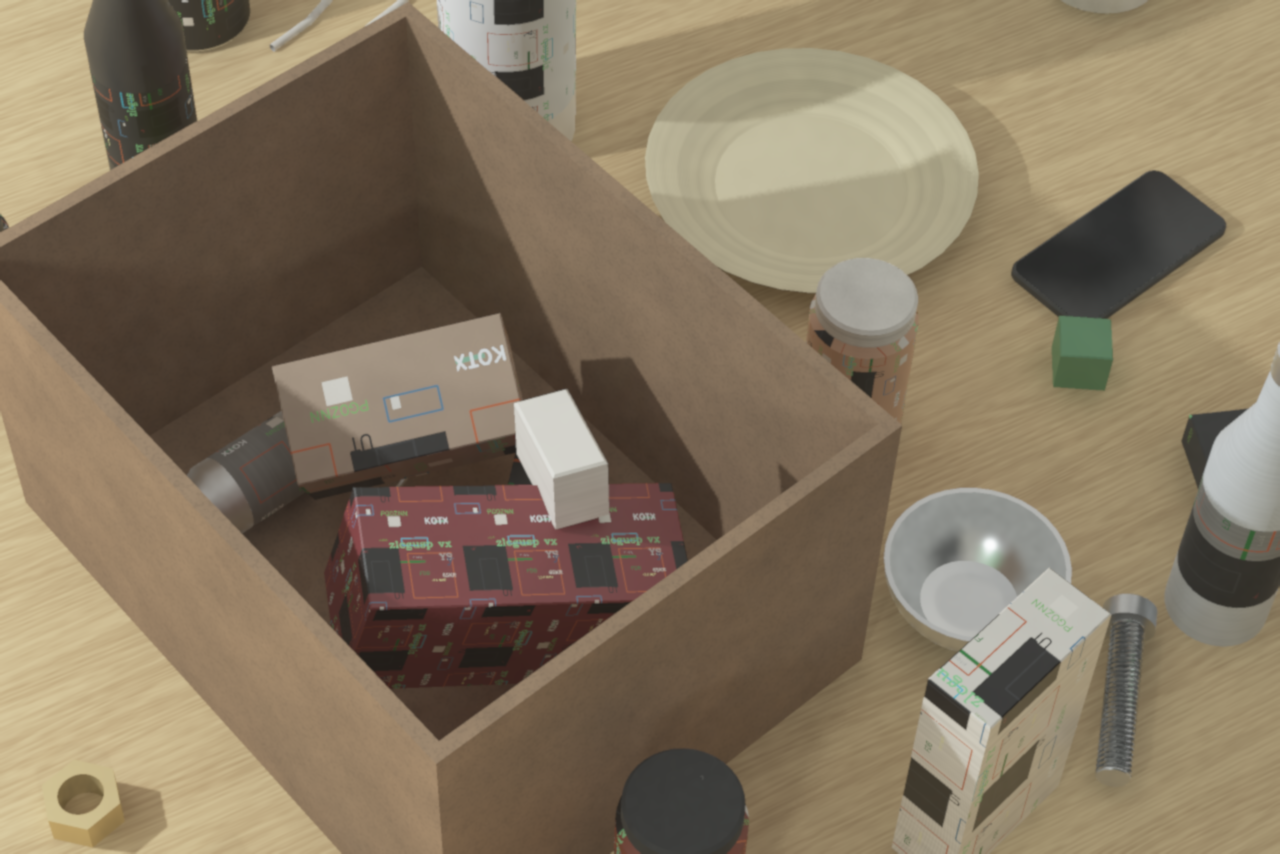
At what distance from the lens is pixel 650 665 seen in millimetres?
1276

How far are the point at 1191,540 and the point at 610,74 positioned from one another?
0.545m

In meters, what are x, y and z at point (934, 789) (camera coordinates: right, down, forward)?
(0.151, 0.186, 1.330)

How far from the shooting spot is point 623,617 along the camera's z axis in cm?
123.0

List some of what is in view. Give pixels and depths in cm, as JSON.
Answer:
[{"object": "block", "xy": [562, 458], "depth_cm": 131.4}]

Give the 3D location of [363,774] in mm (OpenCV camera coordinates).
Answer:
(-137, 172, 1280)

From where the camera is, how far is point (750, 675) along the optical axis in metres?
1.376

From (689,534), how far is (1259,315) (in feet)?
1.329

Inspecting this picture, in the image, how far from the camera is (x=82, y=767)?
1.400 metres

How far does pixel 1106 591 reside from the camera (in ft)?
4.959

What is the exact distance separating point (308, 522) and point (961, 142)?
1.656ft

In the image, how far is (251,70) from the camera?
5.749 feet

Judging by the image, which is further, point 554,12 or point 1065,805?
point 554,12

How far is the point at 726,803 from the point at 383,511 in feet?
0.749

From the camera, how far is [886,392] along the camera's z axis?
1510 millimetres

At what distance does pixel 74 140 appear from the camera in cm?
170.9

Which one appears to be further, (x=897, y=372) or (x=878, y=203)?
(x=878, y=203)

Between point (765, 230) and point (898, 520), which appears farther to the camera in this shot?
point (765, 230)
